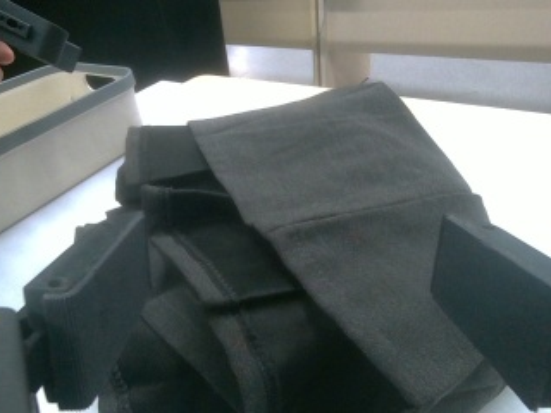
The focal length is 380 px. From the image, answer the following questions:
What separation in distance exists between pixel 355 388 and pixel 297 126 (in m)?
0.141

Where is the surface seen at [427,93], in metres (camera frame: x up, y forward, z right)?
(0.631, 2.131, 0.848)

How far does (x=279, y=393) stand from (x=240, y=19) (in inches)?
72.33

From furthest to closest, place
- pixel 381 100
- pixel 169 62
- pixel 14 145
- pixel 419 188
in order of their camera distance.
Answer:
pixel 169 62
pixel 14 145
pixel 381 100
pixel 419 188

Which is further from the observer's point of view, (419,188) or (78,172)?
(78,172)

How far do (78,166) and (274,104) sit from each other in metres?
0.278

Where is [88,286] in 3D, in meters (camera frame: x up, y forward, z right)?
(-0.015, 0.067, -0.035)

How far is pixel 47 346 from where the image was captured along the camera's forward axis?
6.3 cm

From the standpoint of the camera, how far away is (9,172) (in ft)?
1.158

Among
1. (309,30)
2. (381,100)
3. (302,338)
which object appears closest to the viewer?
(302,338)

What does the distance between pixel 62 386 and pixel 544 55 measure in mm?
1751

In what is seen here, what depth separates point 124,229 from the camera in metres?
0.086

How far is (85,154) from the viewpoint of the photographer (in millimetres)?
415

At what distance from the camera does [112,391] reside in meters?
0.151

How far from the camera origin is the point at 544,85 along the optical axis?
6.390 feet

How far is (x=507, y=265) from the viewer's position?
74 mm

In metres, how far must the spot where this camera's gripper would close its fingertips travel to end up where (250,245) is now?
0.058

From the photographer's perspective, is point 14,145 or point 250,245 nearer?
point 250,245

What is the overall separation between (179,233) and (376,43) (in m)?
1.621

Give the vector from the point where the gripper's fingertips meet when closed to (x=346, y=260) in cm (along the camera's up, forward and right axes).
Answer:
(-1.5, 3.9, 2.6)

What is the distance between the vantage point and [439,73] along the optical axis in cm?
212.4

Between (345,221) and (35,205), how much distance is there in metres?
0.361

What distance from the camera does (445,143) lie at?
1.354 feet

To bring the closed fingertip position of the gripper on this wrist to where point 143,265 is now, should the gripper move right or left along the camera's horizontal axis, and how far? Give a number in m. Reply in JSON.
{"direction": "left", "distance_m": 0.036}

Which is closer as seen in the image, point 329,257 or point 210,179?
point 329,257

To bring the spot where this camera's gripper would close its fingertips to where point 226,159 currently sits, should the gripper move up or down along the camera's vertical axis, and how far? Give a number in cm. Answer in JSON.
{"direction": "up", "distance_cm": 3.3}

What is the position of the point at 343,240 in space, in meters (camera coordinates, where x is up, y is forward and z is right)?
(-0.014, 0.158, 0.028)
